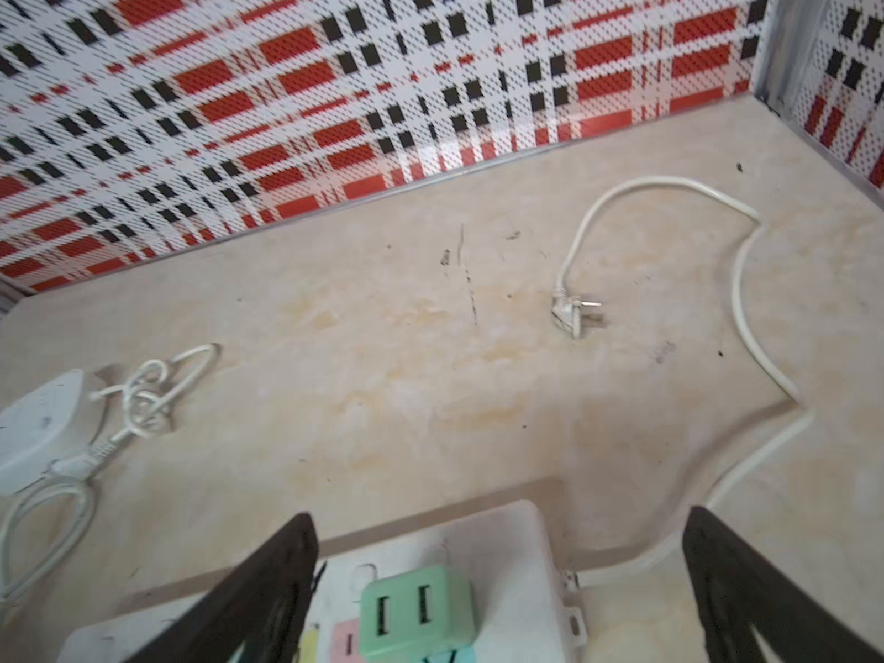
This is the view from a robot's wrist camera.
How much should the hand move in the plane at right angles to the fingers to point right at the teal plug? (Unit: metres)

left 0.032m, down 0.076m

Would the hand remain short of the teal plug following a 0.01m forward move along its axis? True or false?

true

